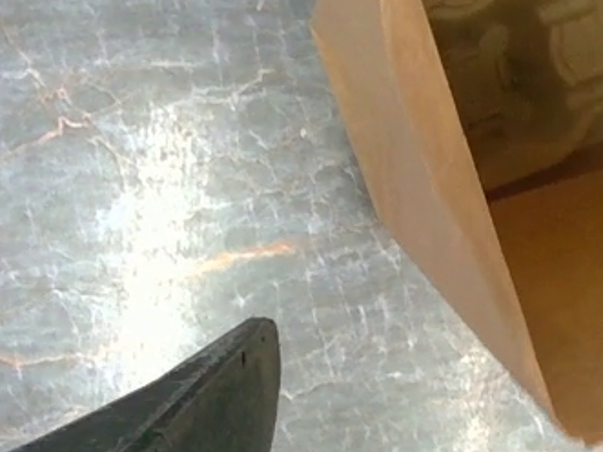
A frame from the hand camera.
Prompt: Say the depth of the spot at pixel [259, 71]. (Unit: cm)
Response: About 44.3 cm.

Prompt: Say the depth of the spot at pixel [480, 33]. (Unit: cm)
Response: About 40.5 cm.

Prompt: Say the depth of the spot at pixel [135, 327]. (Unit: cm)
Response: About 45.9 cm.

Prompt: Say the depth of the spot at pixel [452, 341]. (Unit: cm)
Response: About 46.3 cm.

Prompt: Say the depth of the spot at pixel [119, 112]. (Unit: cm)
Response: About 44.5 cm.

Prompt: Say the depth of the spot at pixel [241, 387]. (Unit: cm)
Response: About 12.6 cm.

